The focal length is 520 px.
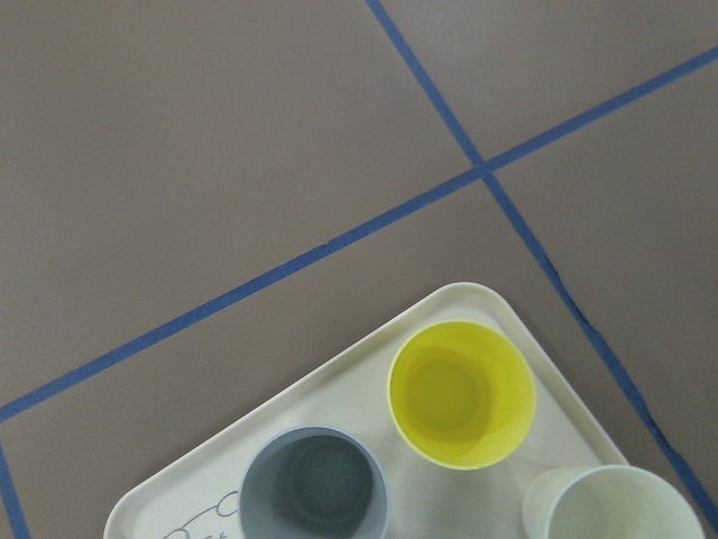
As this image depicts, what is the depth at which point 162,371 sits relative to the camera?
35.6 centimetres

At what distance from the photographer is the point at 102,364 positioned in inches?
14.13

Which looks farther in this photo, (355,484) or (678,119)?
(678,119)

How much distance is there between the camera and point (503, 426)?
315 mm

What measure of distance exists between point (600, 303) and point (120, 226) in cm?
34.4

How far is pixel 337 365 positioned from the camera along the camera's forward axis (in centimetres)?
34.8

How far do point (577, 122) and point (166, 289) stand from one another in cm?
32.2

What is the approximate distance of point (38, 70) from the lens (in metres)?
0.42

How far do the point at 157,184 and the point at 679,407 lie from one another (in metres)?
0.39

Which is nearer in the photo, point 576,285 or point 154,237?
point 576,285

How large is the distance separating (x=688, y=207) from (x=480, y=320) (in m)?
0.17

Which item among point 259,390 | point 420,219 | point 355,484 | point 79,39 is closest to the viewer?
point 355,484

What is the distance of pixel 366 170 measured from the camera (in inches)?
15.13

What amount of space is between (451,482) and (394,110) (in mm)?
265

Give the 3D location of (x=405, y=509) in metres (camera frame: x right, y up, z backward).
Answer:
(0.029, -0.148, -0.326)

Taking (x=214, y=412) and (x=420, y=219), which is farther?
(x=420, y=219)

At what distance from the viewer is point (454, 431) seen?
33.1 cm

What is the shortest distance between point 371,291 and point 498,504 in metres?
0.16

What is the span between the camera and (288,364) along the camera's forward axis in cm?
35.3

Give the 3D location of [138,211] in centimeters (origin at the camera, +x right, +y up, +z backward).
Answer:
(-16.3, 4.5, -38.5)

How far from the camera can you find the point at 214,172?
0.39 metres

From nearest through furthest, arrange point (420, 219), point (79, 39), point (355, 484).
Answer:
1. point (355, 484)
2. point (420, 219)
3. point (79, 39)

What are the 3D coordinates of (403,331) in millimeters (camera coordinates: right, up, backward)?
(30, -40, -352)
